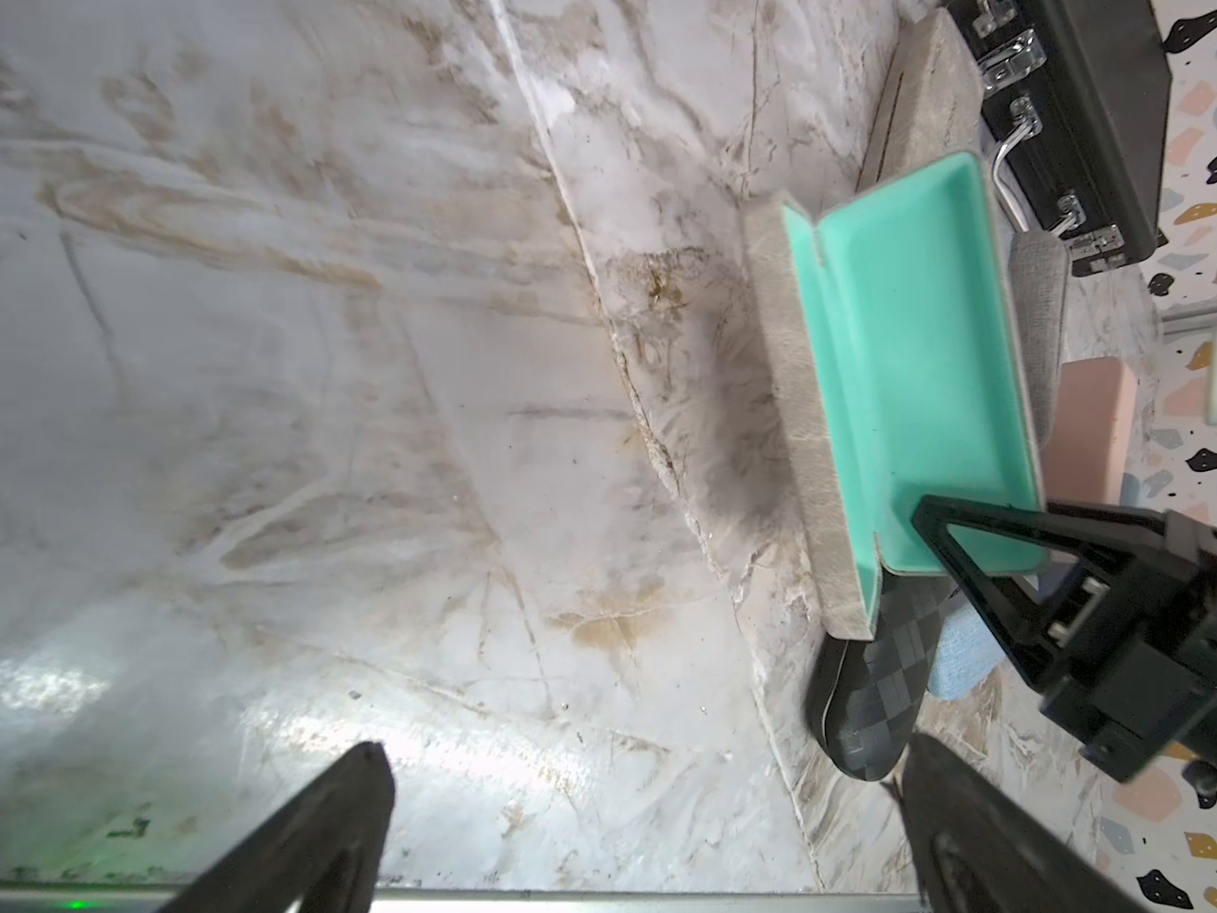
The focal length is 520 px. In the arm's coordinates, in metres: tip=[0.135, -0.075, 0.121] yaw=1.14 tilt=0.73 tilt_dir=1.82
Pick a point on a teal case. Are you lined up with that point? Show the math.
Teal case: pixel (907, 305)
Spot straight below the gripper: (466, 611)
Offset right in the image: about 0.161 m
Offset up in the image: about 0.111 m
Image right, in the arm's axes = (cos(yaw), sin(yaw)) = (cos(1.14), sin(1.14)) = (0.418, 0.909)
Image up, in the arm's axes = (-sin(yaw), cos(yaw)) = (-0.909, 0.418)
Move = offset right * image right + offset up * image up = 0.161 * (0.418, 0.909) + 0.111 * (-0.909, 0.418) = (-0.034, 0.193) m
Target = tip + move = (0.135, -0.075) + (-0.034, 0.193) = (0.101, 0.118) m
Length of the move = sqrt((-0.034)^2 + 0.193^2) = 0.196 m
Lined up (within 0.02 m)? 0.196 >= 0.02, so no
